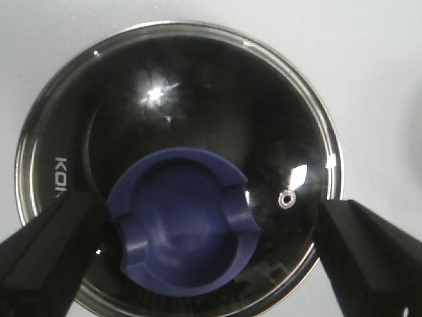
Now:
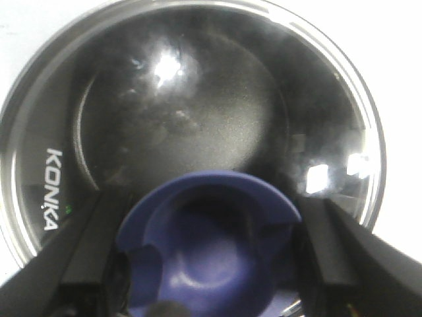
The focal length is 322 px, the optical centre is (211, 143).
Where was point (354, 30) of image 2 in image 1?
[314, 46]
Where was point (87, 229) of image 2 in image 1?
on the gripper
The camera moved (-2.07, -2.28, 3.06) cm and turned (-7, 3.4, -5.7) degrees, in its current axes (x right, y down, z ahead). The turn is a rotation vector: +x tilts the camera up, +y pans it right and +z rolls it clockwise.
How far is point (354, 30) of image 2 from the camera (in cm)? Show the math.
Same point in image 1: (314, 46)
Lens distortion: small
Without the rotation = (314, 46) rotated by (7, -3.4, 5.7) degrees = (309, 14)
Disparity in x = 309 − 354 = -45 px
Pixels from centre = 309 − 211 = 98 px
Depth = (focal length × move right − pixels from centre × move ahead) / disparity = (322 × (-2.07) − 98 × 3.06) / (-45) = (-666.54 − 299.88) / (-45) = -966.42 / (-45) = 21.5 cm
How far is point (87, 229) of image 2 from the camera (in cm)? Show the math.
Same point in image 1: it moves with the camera, so can't triangulate
Depth ≈ 8.9 cm
